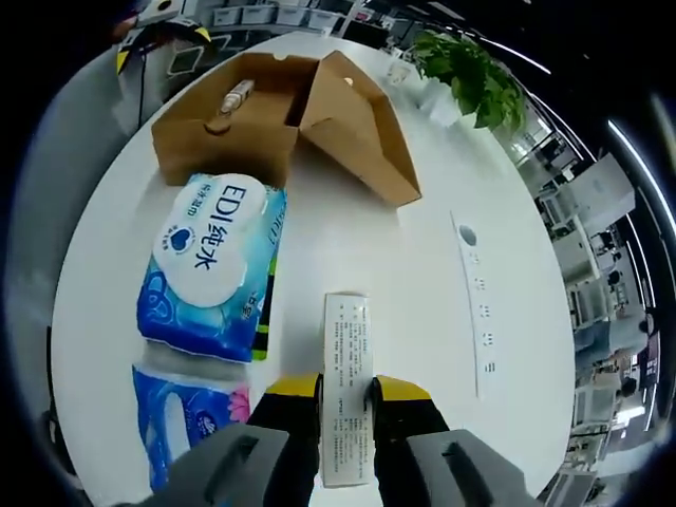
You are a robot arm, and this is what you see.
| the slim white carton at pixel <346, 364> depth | 11.0 cm |
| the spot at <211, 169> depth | 18.1 cm |
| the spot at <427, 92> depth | 47.1 cm |
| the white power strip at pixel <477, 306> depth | 28.2 cm |
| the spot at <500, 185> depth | 51.2 cm |
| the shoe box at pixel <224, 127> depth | 14.2 cm |
